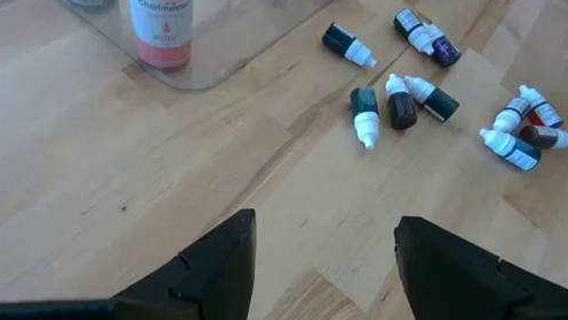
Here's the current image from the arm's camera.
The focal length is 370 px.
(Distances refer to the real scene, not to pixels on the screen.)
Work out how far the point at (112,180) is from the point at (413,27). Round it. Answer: about 28 cm
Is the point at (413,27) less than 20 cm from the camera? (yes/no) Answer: no
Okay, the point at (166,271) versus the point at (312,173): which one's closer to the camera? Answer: the point at (166,271)
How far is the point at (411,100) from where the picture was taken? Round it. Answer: about 28 cm
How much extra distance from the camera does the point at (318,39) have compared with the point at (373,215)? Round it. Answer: about 7 cm
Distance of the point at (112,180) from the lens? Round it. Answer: about 21 cm
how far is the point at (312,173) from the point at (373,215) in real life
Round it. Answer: about 5 cm
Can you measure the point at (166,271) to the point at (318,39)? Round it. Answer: about 28 cm
